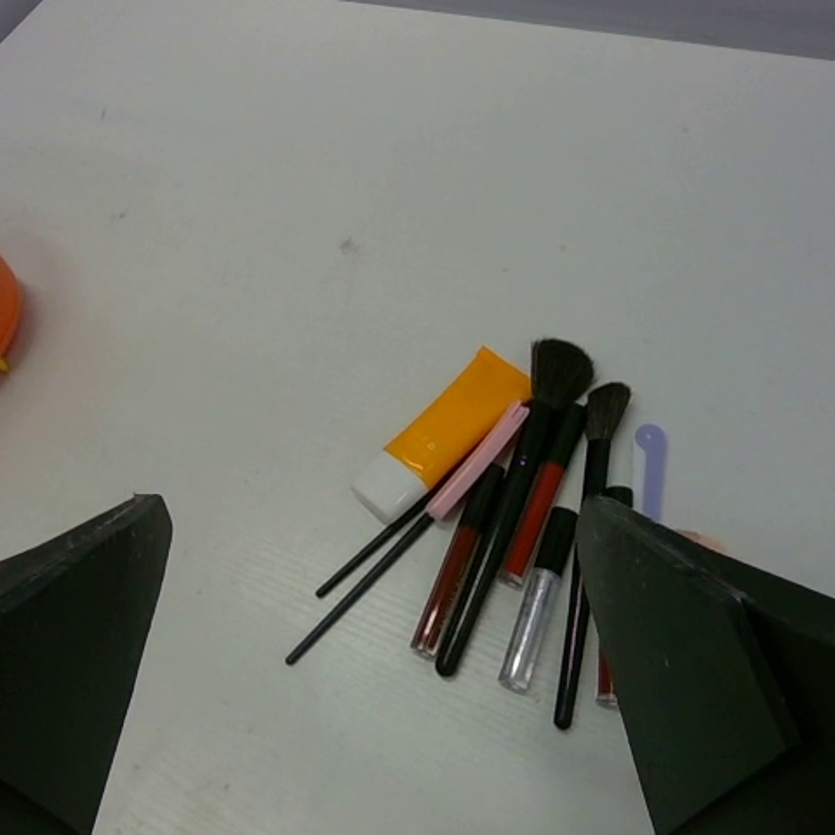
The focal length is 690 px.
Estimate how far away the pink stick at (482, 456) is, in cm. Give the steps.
Physical size ≈ 7.8 cm
Endpoints: (431, 517), (525, 406)
Apparent size = sqrt((525 - 431)^2 + (517 - 406)^2) = 145 px
Distance from the camera = focal length * physical size / apparent size = 690 * 7.8 / 145 = 37.1 cm
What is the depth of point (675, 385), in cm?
37.4
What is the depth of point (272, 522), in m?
0.381
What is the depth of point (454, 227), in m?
0.458
